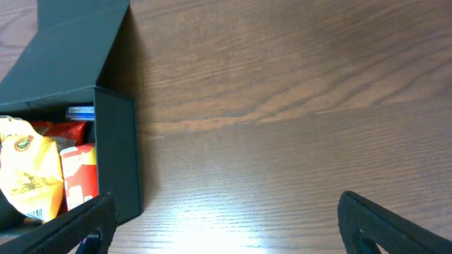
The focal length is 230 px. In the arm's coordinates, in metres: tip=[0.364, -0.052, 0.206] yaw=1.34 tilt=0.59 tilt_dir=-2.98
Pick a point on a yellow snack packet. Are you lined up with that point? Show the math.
Yellow snack packet: pixel (32, 183)
Where the gripper would land: (265, 170)
Error right in the picture ≈ -0.314 m
Error up in the picture ≈ -0.021 m
Picture right, in the arm's axes = (cos(yaw), sin(yaw)) = (cos(1.34), sin(1.34)) = (0.229, 0.973)
Picture up, in the arm's axes = (-sin(yaw), cos(yaw)) = (-0.973, 0.229)
Move = error right × picture right + error up × picture up = -0.314 × (0.229, 0.973) + (-0.021) × (-0.973, 0.229) = (-0.051, -0.310) m
New position = tip + move = (0.364, -0.052) + (-0.051, -0.310) = (0.313, -0.362) m
Length of the move = √((-0.051)² + (-0.310)²) = 0.314 m
Lined up (within 0.02 m)? 0.314 ≥ 0.02, so no
